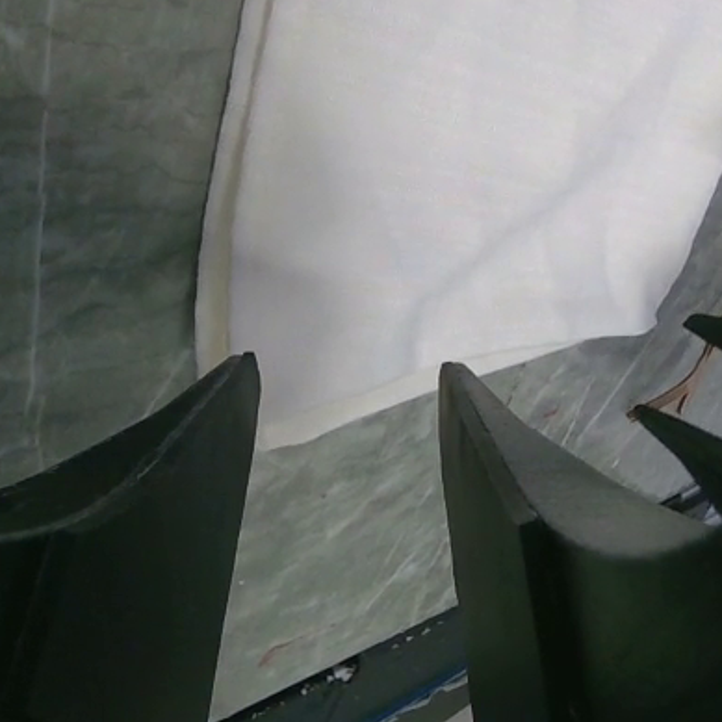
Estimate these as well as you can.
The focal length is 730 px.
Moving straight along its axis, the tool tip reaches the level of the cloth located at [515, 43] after 11.0 centimetres.
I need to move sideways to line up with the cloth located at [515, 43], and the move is 4.6 centimetres right.
